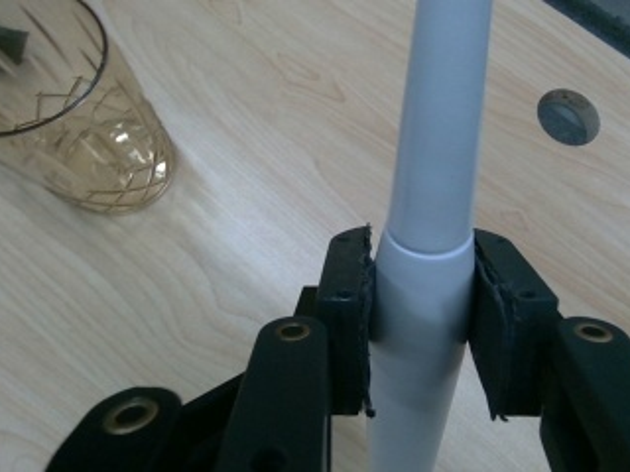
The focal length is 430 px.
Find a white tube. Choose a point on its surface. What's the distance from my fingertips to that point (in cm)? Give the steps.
Where the fingertips would meet: pixel (413, 260), depth ≈ 11.2 cm
White tube: pixel (424, 252), depth ≈ 8.3 cm
Ahead = object depth - fingertip depth = 8.3 - 11.2 = -2.9 cm
Right of the fingertips ≈ 0.0 cm
Down from the fingertips ≈ -0.3 cm
Straight-line distance = sqrt(ahead^2 + right^2 + down^2) = sqrt((-2.9)^2 + 0.0^2 + (-0.3)^2) = 2.9 cm
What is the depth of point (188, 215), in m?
0.265
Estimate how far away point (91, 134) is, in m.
0.190
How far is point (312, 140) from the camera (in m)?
0.291
